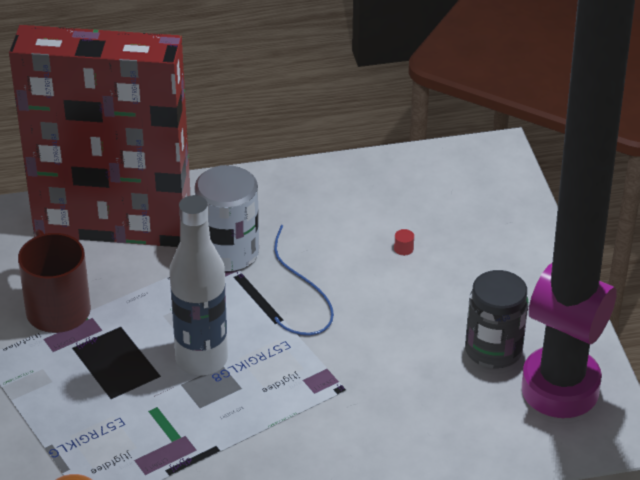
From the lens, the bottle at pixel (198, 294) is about 1.94m away.
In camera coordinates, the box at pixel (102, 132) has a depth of 2.07m.
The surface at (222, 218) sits 2.09m from the camera.
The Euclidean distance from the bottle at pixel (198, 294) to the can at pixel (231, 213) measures 0.17m.
